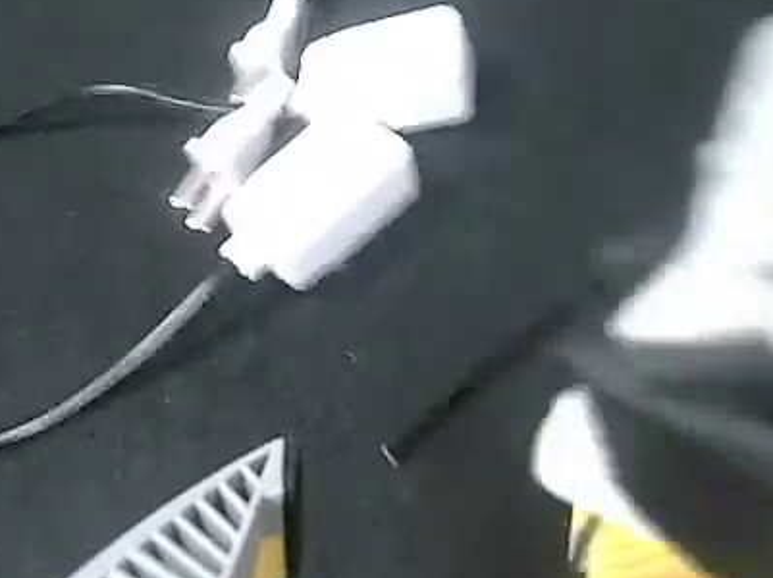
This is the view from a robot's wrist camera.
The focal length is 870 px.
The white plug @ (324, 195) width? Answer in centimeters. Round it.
6cm.
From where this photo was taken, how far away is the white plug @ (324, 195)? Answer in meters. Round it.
0.25m.
